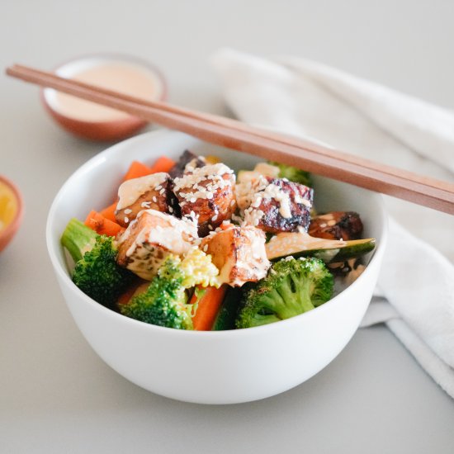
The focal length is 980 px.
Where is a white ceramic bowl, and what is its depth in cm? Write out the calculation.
Position in the image: (210, 350)
Opposite edges: (46, 234), (341, 347)
Size in the image = √((341 − 46)² + (347 − 234)²) = 316 px
True size ≈ 13.8 cm
Depth = focal length × true size / size in the image = 980 × 13.8 / 316 = 42.8 cm
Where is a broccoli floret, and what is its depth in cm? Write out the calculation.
Position in the image: (172, 291)
Opposite edges: (140, 320), (210, 257)
Size in the image = √((210 − 140)² + (320 − 257)²) = 94 px
True size ≈ 4.0 cm
Depth = focal length × true size / size in the image = 980 × 4.0 / 94 = 41.7 cm
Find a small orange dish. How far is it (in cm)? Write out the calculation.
Position in the image: (111, 80)
Opposite edges: (51, 113), (162, 77)
Size in the image = √((162 − 51)² + (113 − 77)²) = 117 px
True size ≈ 7.7 cm
Depth = focal length × true size / size in the image = 980 × 7.7 / 117 = 64.5 cm
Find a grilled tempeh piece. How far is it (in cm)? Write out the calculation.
Position in the image: (153, 242)
Opposite edges: (116, 261), (191, 222)
Size in the image = √((191 − 116)² + (261 − 222)²) = 85 px
True size ≈ 3.7 cm
Depth = focal length × true size / size in the image = 980 × 3.7 / 85 = 42.7 cm
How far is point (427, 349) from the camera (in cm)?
48.0
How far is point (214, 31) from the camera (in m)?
0.761
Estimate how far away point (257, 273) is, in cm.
43.1
